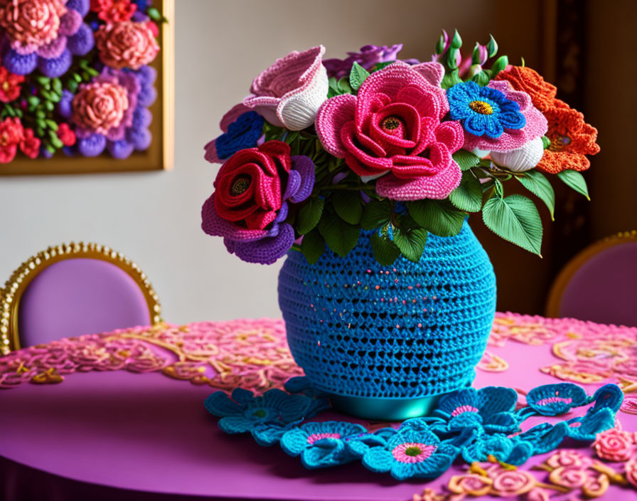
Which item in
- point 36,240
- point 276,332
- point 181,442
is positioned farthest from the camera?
point 36,240

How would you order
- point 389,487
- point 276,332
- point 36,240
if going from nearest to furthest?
point 389,487 < point 276,332 < point 36,240

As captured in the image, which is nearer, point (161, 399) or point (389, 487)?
point (389, 487)

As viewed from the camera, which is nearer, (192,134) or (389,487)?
(389,487)

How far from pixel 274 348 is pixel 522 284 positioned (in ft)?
6.25

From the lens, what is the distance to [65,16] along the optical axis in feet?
6.78

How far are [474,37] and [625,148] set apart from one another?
767mm

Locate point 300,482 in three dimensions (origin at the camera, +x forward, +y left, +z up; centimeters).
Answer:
(66, 2, -24)

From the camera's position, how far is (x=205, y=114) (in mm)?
2471

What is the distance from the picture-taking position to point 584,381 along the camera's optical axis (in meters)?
0.98

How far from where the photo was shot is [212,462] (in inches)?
27.9

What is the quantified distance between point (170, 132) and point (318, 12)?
2.53ft

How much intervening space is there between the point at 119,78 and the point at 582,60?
1.81m

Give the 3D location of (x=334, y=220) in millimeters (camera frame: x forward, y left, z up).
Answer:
(762, -19, 36)

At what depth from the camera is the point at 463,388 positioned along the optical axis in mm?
846

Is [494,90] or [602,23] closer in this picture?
[494,90]

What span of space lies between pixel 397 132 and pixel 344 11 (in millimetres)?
2066

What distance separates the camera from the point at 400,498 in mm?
627

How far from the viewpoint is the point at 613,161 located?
249cm

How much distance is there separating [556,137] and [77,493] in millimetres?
698

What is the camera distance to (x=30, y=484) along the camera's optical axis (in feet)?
2.31

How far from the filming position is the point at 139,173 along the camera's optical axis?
2377mm

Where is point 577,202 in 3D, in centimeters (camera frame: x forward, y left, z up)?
(261, -105, 19)
